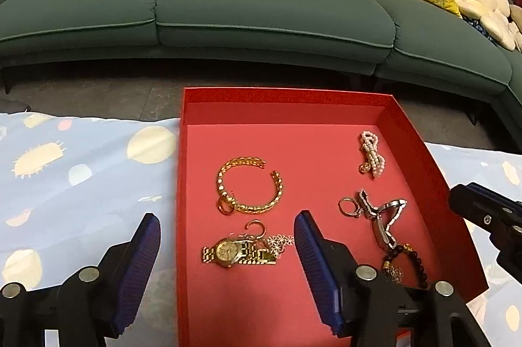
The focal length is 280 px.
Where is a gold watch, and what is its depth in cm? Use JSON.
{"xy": [230, 252], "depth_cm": 19.8}
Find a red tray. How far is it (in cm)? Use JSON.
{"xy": [245, 320], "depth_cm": 17.5}
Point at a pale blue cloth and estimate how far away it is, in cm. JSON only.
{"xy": [56, 191], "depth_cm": 22.9}
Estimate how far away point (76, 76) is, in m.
1.019
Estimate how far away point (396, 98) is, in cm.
103.7
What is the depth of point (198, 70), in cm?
105.7
